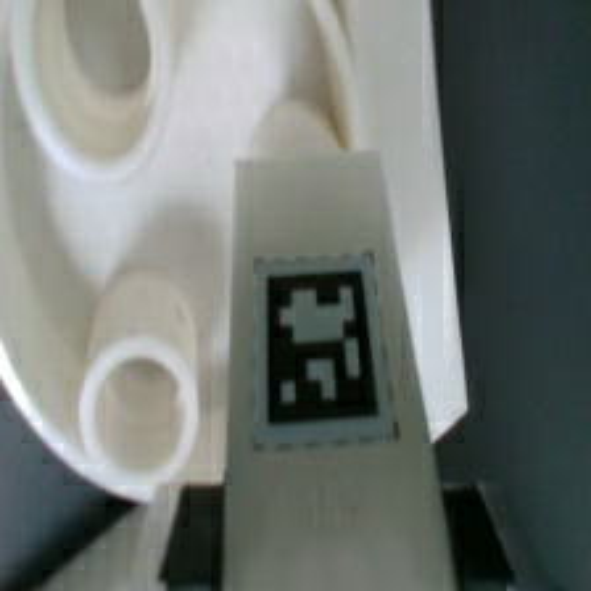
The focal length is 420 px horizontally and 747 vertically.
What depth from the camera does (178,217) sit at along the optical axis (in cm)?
13.1

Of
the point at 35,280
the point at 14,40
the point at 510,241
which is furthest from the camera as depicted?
the point at 510,241

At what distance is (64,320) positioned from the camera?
130 mm

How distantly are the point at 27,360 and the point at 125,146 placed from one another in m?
0.04

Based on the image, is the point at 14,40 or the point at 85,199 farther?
the point at 85,199

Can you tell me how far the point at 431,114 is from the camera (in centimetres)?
11.2

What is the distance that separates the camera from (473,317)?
0.18 metres

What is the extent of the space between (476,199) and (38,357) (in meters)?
0.15

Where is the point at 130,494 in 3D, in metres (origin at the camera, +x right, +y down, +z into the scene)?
(-0.053, 0.036, 0.131)

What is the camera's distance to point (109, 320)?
127 millimetres

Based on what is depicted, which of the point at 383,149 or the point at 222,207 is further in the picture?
the point at 222,207

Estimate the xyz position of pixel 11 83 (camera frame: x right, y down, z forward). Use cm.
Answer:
(-7.7, -3.1, 11.1)

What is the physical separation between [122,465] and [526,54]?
155 mm

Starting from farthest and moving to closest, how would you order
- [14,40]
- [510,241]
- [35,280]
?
[510,241] → [35,280] → [14,40]

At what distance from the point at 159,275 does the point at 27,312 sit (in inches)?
1.44

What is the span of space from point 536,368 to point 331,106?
13.4cm

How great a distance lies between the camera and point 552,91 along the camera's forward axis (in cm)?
15.3

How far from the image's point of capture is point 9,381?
0.365ft

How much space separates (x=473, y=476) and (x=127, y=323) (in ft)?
0.55

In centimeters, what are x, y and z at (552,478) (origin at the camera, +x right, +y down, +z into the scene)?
(13.6, 5.7, 22.5)

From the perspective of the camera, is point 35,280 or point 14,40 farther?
point 35,280

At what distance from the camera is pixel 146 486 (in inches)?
5.11

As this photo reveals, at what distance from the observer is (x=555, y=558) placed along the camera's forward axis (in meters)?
0.25
